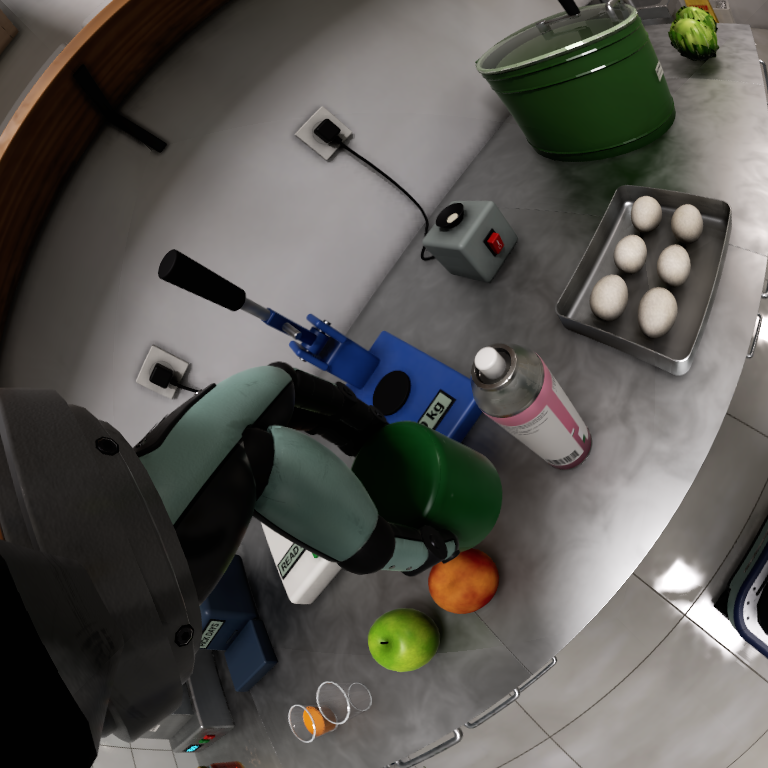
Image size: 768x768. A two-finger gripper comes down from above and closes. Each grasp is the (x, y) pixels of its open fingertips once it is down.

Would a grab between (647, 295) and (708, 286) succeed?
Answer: No

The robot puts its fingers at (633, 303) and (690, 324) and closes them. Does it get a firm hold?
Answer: Yes

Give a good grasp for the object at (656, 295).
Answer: [[634, 310], [682, 332]]

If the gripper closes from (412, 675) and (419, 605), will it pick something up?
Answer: Yes

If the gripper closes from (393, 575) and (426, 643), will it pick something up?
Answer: No

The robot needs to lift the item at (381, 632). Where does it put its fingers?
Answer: [[399, 602], [415, 677]]

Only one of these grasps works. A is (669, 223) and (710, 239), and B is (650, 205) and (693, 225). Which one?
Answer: A

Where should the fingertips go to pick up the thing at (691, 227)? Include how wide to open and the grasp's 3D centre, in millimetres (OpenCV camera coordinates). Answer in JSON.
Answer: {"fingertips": [[665, 232], [711, 232]], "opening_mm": 63, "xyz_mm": [365, -182, 271]}

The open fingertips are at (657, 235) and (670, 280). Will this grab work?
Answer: No

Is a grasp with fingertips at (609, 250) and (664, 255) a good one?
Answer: Yes

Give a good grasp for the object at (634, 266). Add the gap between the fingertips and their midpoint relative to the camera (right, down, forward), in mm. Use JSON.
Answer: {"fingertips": [[612, 270], [652, 253]], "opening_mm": 61, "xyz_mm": [299, -147, 322]}

